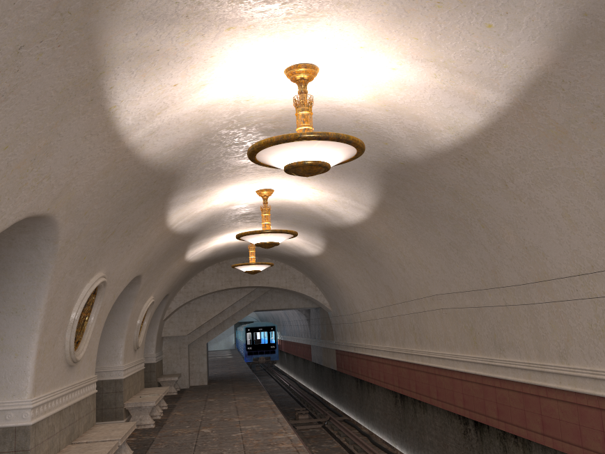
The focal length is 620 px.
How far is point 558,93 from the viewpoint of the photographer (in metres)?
4.60

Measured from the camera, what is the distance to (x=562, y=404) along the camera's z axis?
672 cm

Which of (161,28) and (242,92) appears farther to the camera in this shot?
(242,92)

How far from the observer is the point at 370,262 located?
12.5 meters

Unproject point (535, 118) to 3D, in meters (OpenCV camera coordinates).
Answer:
(1.91, -0.90, 5.04)

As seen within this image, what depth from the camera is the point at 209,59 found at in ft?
15.6

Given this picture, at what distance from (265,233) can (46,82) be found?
6.02 m

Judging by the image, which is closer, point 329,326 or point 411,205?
point 411,205

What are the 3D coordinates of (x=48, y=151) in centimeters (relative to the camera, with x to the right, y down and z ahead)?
(-182, -54, 443)

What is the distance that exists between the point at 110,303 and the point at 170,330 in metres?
10.2

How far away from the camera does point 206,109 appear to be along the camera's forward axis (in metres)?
5.80

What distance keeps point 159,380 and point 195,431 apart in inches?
286

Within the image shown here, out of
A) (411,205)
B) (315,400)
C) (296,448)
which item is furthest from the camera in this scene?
(315,400)

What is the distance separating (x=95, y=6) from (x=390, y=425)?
41.4 feet

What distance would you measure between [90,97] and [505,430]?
21.9ft

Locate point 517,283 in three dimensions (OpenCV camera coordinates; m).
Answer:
(2.53, 0.67, 7.26)

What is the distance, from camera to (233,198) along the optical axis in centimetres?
1027

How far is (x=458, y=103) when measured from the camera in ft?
17.9

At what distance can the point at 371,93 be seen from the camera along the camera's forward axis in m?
5.84

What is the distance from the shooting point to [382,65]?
17.1 ft

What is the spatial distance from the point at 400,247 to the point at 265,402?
685cm

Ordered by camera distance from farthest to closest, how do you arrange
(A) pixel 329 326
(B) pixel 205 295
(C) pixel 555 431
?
(A) pixel 329 326 > (B) pixel 205 295 > (C) pixel 555 431

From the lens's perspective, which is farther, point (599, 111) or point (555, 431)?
point (555, 431)
